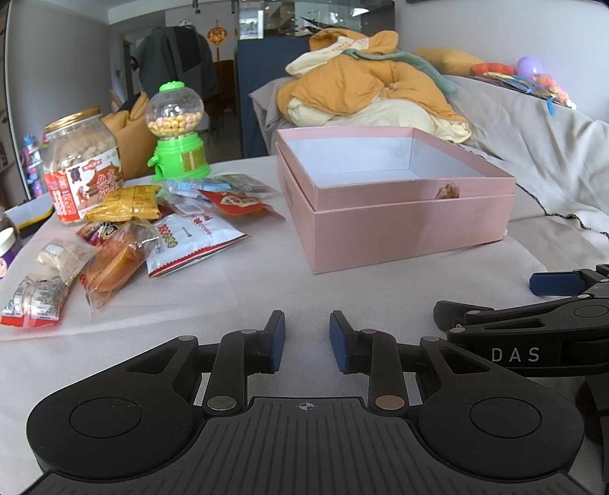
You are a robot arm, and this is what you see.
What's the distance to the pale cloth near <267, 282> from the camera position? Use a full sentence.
The distance from the camera to the pale cloth near <267, 282> is 20.1 cm.

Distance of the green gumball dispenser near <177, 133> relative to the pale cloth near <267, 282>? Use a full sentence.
The direct distance between the pale cloth near <267, 282> and the green gumball dispenser near <177, 133> works out to 27.6 cm.

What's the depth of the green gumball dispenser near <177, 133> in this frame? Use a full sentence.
Relative to the camera, the green gumball dispenser near <177, 133> sits at a depth of 34.2 cm.

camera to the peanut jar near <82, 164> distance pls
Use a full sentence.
From the look of it, the peanut jar near <82, 164> is 25.5 cm from the camera.

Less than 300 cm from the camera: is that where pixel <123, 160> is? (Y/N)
Y

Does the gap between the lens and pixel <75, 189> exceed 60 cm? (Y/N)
N

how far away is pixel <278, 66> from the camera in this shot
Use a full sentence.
The depth of pixel <278, 66> is 130.2 cm.

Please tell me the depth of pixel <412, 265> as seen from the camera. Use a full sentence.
The depth at pixel <412, 265> is 21.5 cm.

